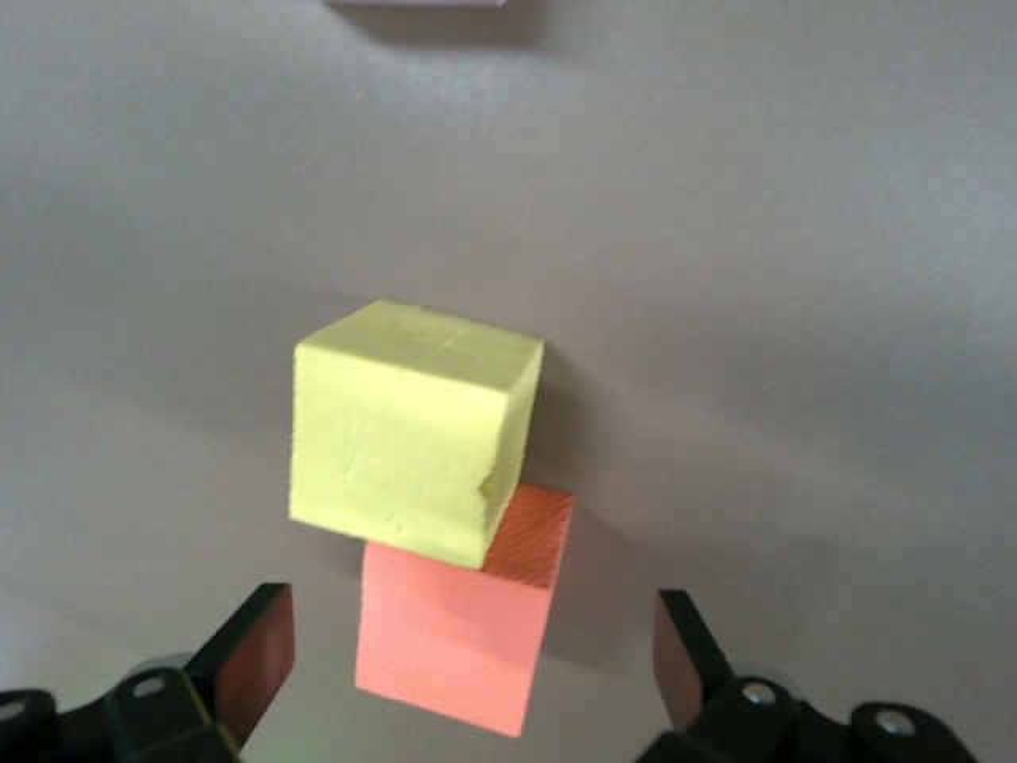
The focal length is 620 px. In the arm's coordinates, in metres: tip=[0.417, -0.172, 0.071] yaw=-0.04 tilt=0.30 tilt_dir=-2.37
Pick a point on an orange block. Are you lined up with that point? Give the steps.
Orange block: pixel (461, 614)
Going straight down, the gripper lands at: (502, 553)
Offset right in the picture ≈ -0.011 m
Offset up in the picture ≈ -0.017 m
Picture right, in the arm's axes = (cos(yaw), sin(yaw)) = (cos(-0.04), sin(-0.04)) = (0.999, -0.040)
Picture up, in the arm's axes = (-sin(yaw), cos(yaw)) = (0.040, 0.999)
Move = offset right × picture right + offset up × picture up = -0.011 × (0.999, -0.040) + (-0.017) × (0.040, 0.999) = (-0.012, -0.017) m
Goal = tip + move = (0.417, -0.172) + (-0.012, -0.017) = (0.405, -0.189) m
Length of the move = √((-0.012)² + (-0.017)²) = 0.021 m
Lined up (within 0.02 m)? 0.021 ≥ 0.02, so no
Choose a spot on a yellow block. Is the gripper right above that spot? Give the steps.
Yellow block: pixel (410, 433)
Going straight down, the gripper lands at: (502, 553)
Offset right in the picture ≈ -0.023 m
Offset up in the picture ≈ 0.045 m
Picture right, in the arm's axes = (cos(yaw), sin(yaw)) = (cos(-0.04), sin(-0.04)) = (0.999, -0.040)
Picture up, in the arm's axes = (-sin(yaw), cos(yaw)) = (0.040, 0.999)
Move = offset right × picture right + offset up × picture up = -0.023 × (0.999, -0.040) + 0.045 × (0.040, 0.999) = (-0.021, 0.046) m
Goal = tip + move = (0.417, -0.172) + (-0.021, 0.046) = (0.396, -0.126) m
Length of the move = √((-0.021)² + 0.046²) = 0.051 m
Lined up (within 0.02 m)? 0.051 ≥ 0.02, so no
